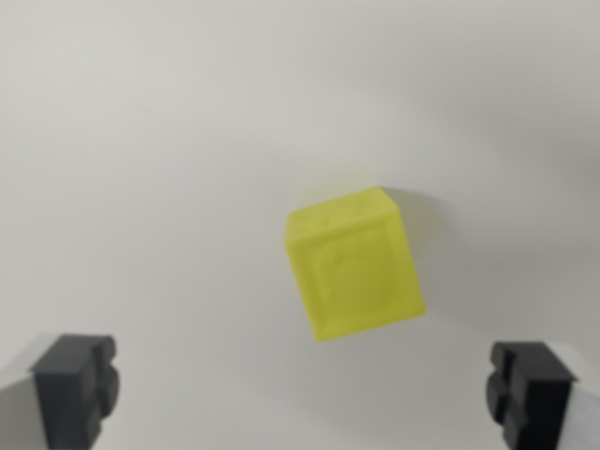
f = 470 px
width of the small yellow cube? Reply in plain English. The real-world width of the small yellow cube is close to 53 mm.
